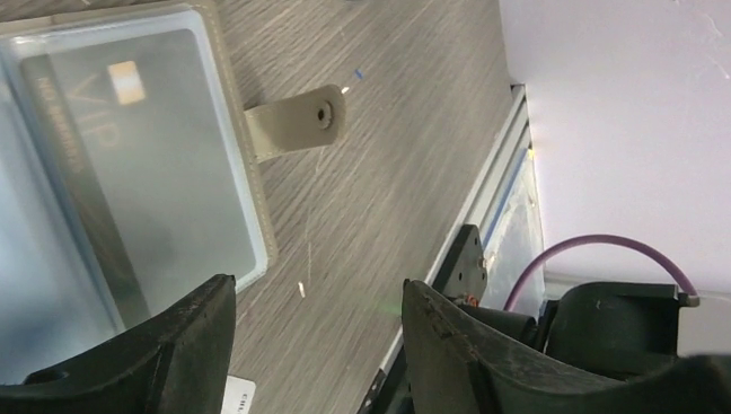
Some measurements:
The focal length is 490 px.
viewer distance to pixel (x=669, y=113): 49.4 cm
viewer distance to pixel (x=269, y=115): 19.2 cm
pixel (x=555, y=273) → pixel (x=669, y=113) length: 26.3 cm
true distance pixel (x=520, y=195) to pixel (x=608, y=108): 12.1 cm
